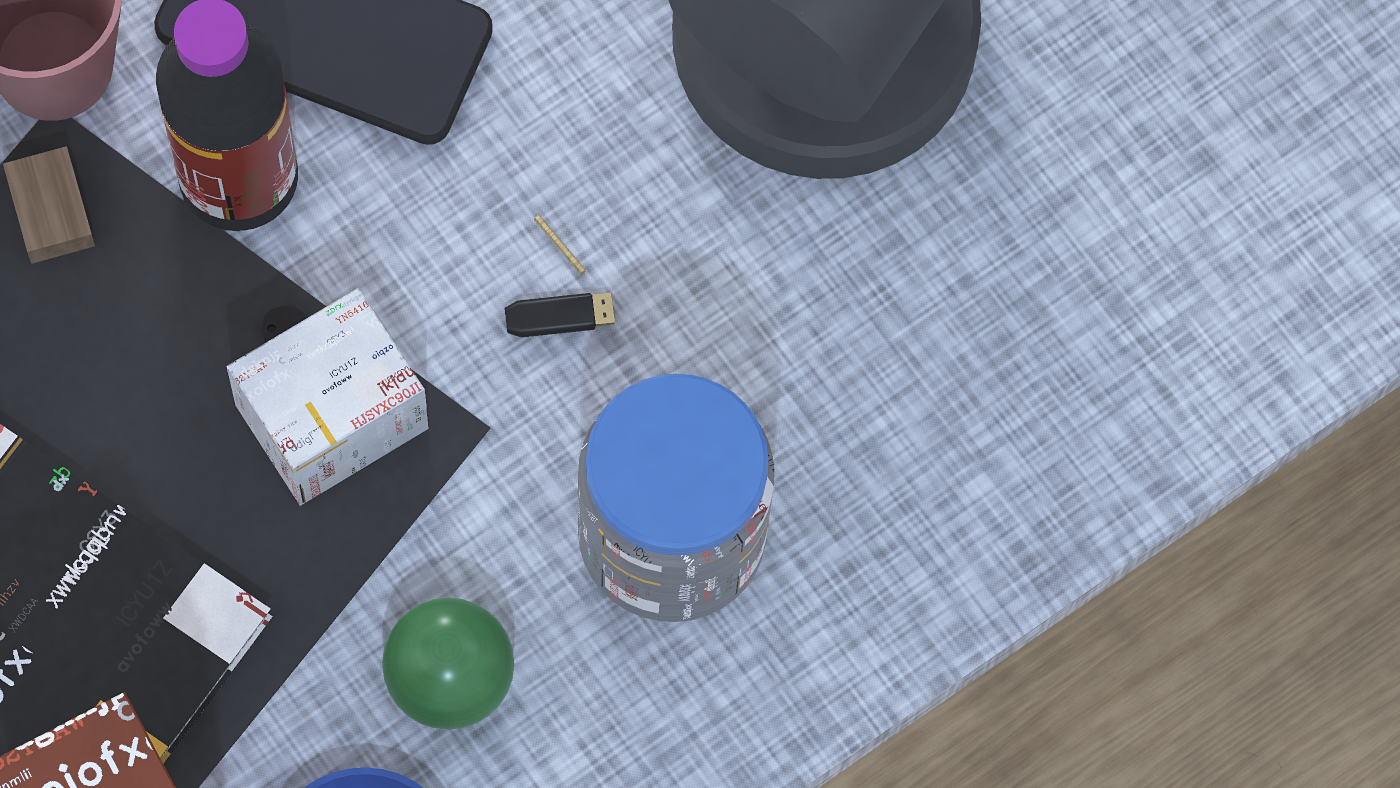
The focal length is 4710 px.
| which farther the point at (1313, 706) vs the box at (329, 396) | the point at (1313, 706) |
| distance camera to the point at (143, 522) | 2.05 metres |
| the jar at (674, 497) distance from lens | 1.96 metres |
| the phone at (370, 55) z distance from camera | 2.13 metres |
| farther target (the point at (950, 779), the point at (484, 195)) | the point at (950, 779) |
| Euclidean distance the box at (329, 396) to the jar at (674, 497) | 0.17 metres |
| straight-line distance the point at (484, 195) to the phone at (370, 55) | 0.08 metres |
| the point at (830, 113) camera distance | 2.05 metres |
